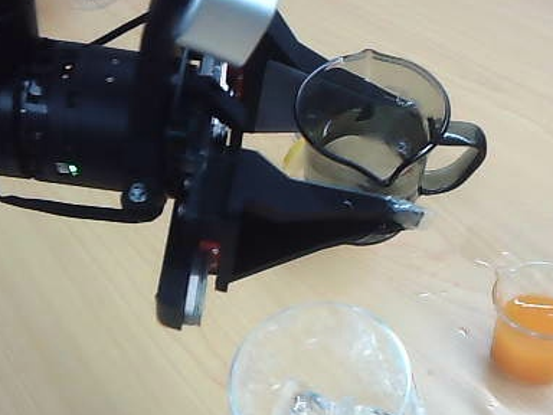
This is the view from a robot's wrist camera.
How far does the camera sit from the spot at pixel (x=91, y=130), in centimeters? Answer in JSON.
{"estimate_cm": 23.8}
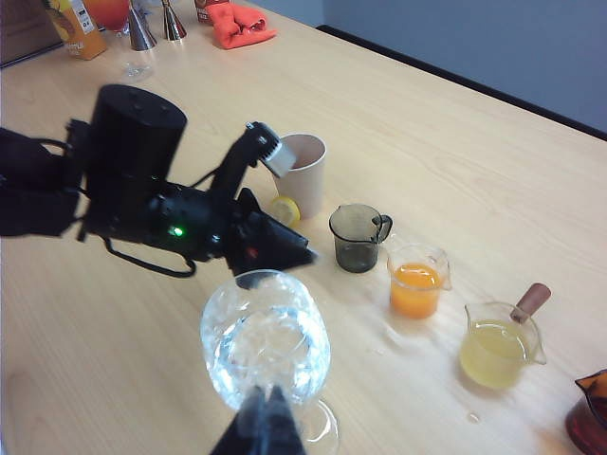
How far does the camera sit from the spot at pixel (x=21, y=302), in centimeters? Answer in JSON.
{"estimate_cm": 51.9}
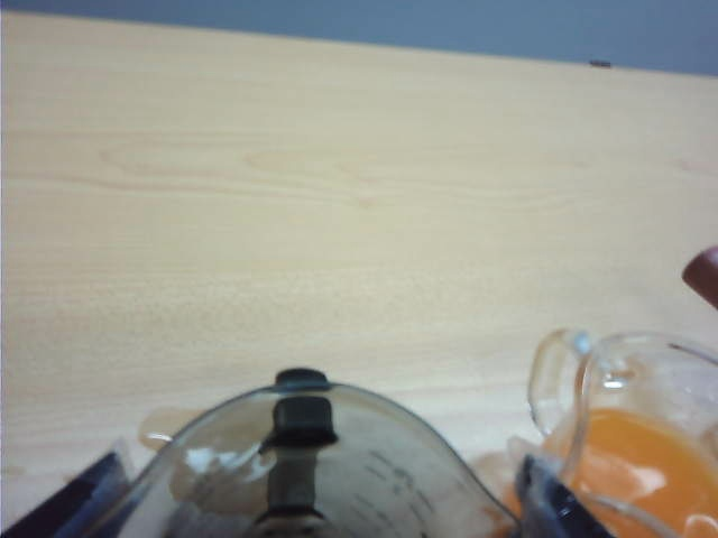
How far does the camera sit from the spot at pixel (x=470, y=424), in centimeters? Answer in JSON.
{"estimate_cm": 16.5}
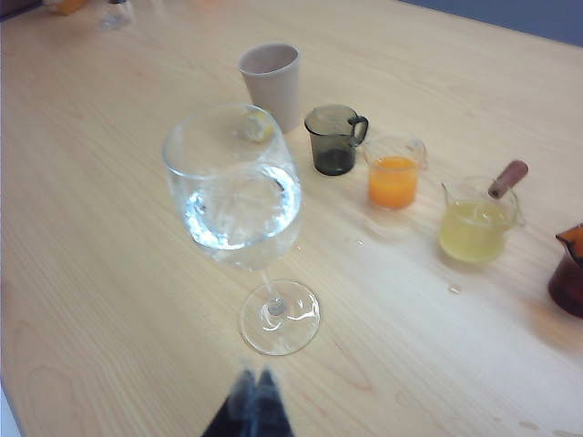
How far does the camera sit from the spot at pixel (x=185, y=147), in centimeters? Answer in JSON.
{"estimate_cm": 23.5}
